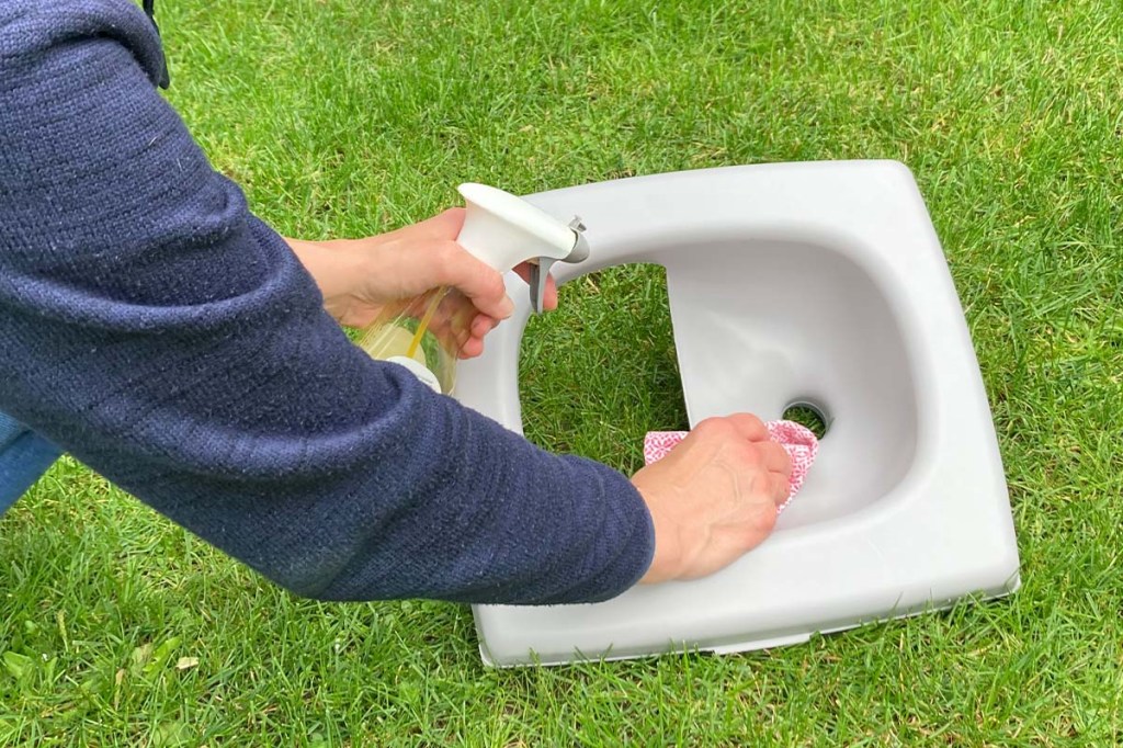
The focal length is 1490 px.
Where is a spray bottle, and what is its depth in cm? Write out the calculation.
Pixel: (449, 309)
Edge pixels: (389, 361), (545, 213)
Size in pixels = √((545 - 389)² + (361 - 213)²) = 215 px
Physical size ≈ 15.2 cm
Distance = focal length · physical size / size in pixels = 1490 · 15.2 / 215 = 105.3 cm
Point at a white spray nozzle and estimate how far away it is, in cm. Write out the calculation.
Pixel: (518, 235)
Edge pixels: (460, 190), (578, 262)
Size in pixels = √((578 - 460)² + (262 - 190)²) = 138 px
Physical size ≈ 9.5 cm
Distance = focal length · physical size / size in pixels = 1490 · 9.5 / 138 = 102.6 cm
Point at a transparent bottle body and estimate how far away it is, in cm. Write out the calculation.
Pixel: (423, 332)
Edge pixels: (356, 341), (471, 327)
Size in pixels = √((471 - 356)² + (341 - 327)²) = 116 px
Physical size ≈ 8.4 cm
Distance = focal length · physical size / size in pixels = 1490 · 8.4 / 116 = 107.9 cm
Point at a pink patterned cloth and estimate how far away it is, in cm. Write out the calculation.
Pixel: (779, 432)
Edge pixels: (644, 444), (816, 451)
Size in pixels = √((816 - 644)² + (451 - 444)²) = 172 px
Physical size ≈ 13.8 cm
Distance = focal length · physical size / size in pixels = 1490 · 13.8 / 172 = 119.5 cm
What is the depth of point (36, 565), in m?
1.240
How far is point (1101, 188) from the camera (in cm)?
134.8
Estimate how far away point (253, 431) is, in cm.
76.4
